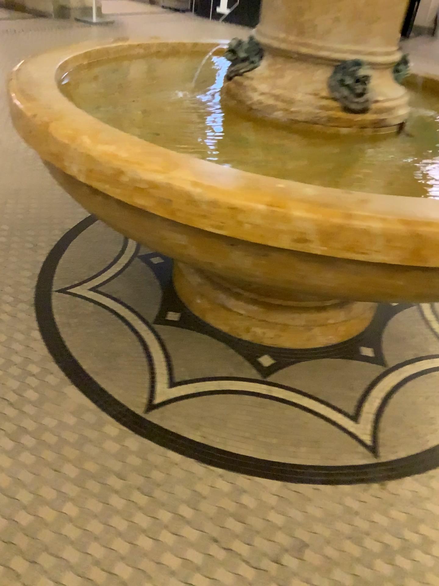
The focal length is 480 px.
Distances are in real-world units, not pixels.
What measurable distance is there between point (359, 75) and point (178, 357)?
1054 mm

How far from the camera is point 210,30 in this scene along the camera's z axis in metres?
2.41

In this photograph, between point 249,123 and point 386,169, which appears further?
point 249,123

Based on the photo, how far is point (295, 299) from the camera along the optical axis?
63.0 inches

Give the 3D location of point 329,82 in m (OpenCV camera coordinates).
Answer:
(0.33, -0.60, 1.42)

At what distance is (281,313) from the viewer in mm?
1723

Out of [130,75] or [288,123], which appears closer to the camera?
[288,123]

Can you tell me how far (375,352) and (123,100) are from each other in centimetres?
128

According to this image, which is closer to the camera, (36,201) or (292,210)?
(292,210)

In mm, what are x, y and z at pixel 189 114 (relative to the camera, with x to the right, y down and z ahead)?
(-97, -581, 1632)

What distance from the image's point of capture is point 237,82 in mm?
1573

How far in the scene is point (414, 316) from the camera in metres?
1.98

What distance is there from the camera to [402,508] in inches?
50.8

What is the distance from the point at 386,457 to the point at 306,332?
0.51 meters

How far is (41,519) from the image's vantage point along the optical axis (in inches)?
45.6

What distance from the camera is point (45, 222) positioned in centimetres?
231

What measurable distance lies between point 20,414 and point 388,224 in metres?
1.13

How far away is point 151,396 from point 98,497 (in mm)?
357

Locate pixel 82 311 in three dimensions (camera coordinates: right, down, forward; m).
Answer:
(-0.51, 0.09, 1.79)

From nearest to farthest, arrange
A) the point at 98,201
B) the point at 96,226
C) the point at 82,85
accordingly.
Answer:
the point at 98,201 → the point at 82,85 → the point at 96,226

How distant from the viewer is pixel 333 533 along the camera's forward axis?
1.21 metres

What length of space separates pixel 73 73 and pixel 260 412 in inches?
54.3

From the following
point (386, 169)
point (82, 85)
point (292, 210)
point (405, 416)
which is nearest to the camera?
point (292, 210)
